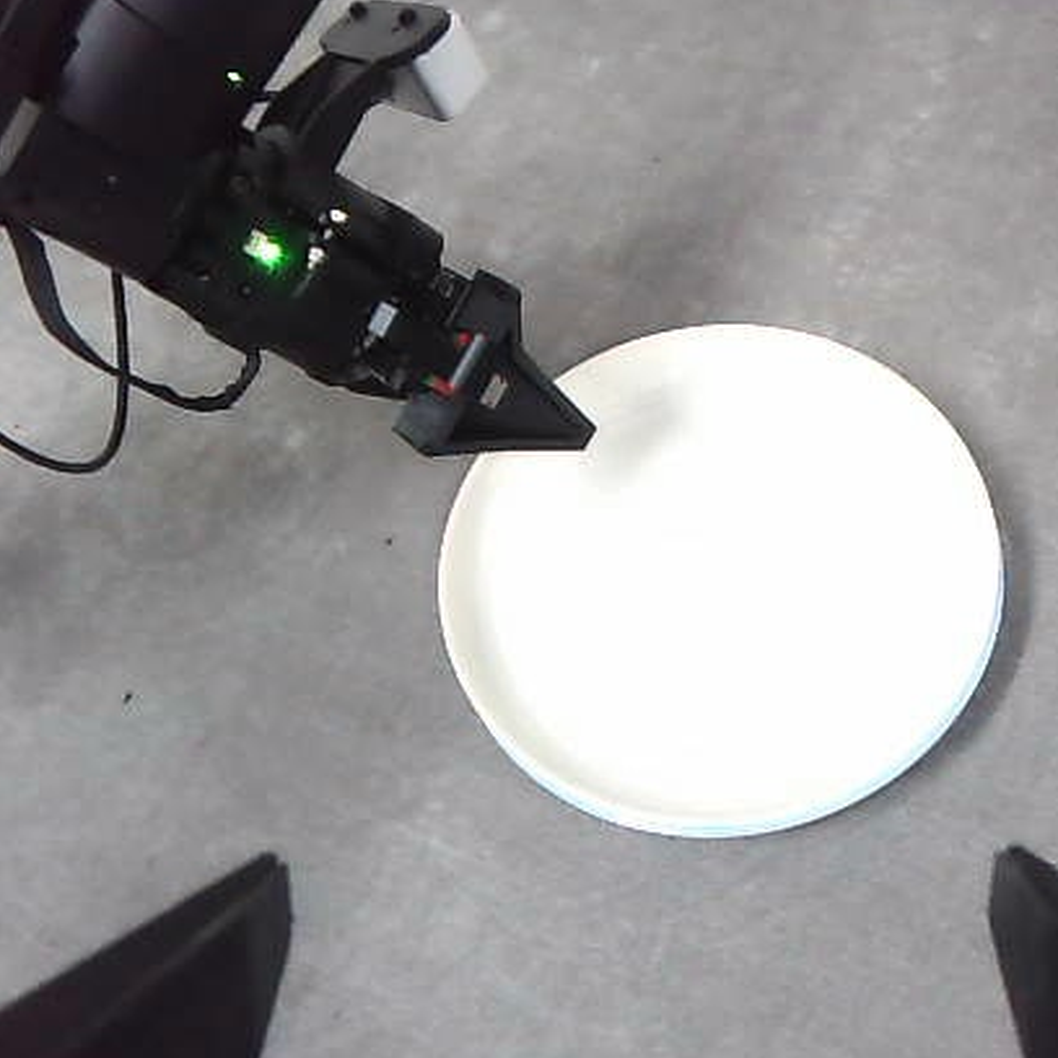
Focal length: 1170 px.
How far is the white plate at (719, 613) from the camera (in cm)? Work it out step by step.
True span ~ 20.5 cm
Edges: (529, 772), (918, 394)
Span in the image = sqrt((918 - 529)**2 + (772 - 394)**2) = 542 px
Distance = focal length * true span / span in the image = 1170 * 20.5 / 542 = 44.3 cm
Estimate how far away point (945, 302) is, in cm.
50.1
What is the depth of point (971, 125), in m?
0.55
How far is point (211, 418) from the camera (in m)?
0.54
